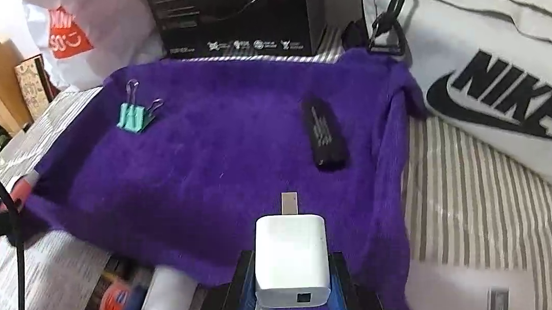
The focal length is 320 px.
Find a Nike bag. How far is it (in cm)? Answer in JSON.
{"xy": [537, 45], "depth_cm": 15.1}
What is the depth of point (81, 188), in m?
0.27
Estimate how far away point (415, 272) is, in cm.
18.0
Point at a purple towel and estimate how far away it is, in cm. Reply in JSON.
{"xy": [178, 193], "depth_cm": 24.2}
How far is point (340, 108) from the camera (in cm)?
27.3
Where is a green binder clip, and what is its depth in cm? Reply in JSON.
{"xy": [135, 117], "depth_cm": 29.7}
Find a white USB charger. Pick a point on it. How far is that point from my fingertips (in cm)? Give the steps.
Where the fingertips would meet: pixel (294, 268), depth ≈ 12.9 cm
White USB charger: pixel (292, 274), depth ≈ 10.3 cm
Ahead = object depth - fingertip depth = 10.3 - 12.9 = -2.6 cm
Right of the fingertips ≈ -0.1 cm
Down from the fingertips ≈ -0.5 cm
Distance = sqrt(ahead^2 + right^2 + down^2) = sqrt((-2.6)^2 + (-0.1)^2 + (-0.5)^2) = 2.6 cm
